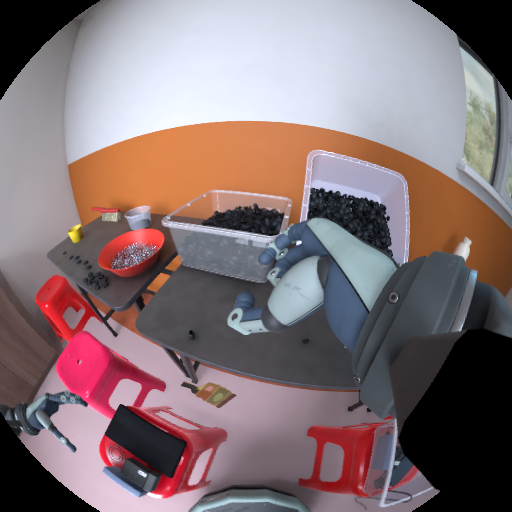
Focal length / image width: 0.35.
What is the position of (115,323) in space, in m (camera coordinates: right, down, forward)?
(-1.065, 0.512, 1.009)

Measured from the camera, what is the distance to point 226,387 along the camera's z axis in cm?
79.9

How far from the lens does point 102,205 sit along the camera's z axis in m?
0.89

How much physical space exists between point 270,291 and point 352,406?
35.00 inches

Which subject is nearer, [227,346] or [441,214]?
[227,346]

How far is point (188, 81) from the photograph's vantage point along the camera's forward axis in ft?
1.41

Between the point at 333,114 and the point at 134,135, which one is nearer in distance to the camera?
the point at 333,114

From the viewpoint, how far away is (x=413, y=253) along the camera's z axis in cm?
59.7

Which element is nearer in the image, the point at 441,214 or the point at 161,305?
the point at 161,305

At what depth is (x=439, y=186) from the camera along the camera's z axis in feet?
1.35

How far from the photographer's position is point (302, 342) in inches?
12.21

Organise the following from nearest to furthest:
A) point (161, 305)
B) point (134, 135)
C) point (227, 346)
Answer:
point (227, 346) < point (161, 305) < point (134, 135)

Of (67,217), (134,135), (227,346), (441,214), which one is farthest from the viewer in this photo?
(67,217)

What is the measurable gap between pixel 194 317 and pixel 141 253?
324 mm

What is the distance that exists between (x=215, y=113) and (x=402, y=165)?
70.4 centimetres

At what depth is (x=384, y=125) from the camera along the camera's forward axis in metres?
0.39

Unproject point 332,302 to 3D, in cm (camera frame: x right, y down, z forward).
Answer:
(3.1, 1.9, 6.6)

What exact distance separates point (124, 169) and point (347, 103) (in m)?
1.05

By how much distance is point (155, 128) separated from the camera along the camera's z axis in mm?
564

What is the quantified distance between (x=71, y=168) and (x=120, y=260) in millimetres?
1307

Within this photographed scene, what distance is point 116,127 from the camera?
0.57 meters

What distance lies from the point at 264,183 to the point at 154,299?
52.2cm

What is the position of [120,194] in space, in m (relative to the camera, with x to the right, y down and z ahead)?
(-0.791, -0.359, 0.803)
